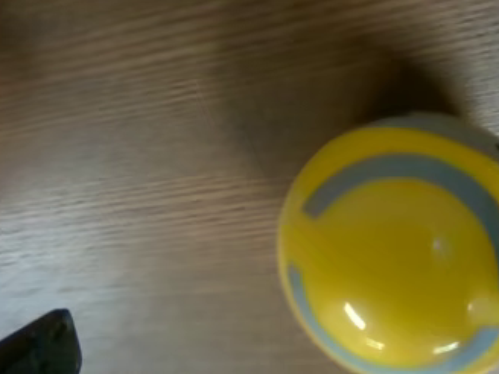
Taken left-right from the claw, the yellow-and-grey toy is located 2.3 centimeters to the right.
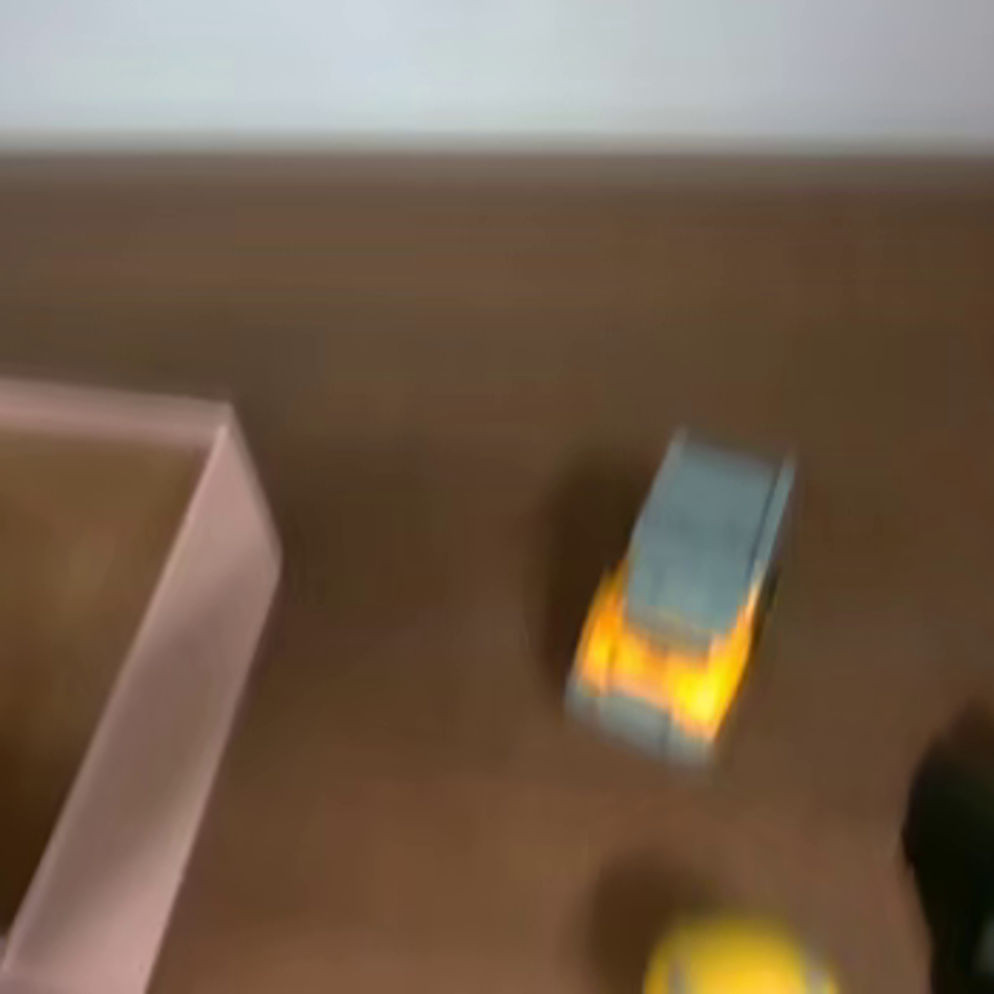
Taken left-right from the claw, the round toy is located 9.1 centimeters to the right.
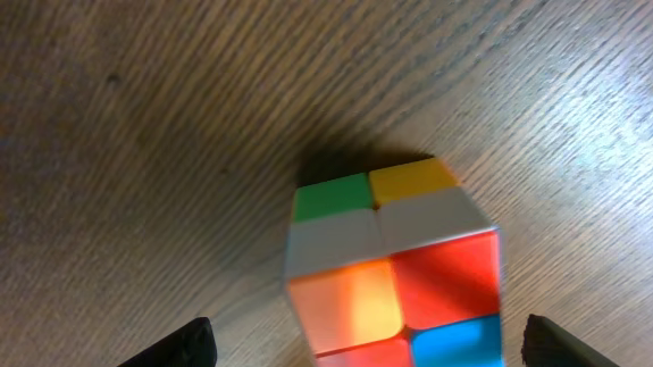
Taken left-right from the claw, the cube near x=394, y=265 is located 0.8 centimeters to the right.
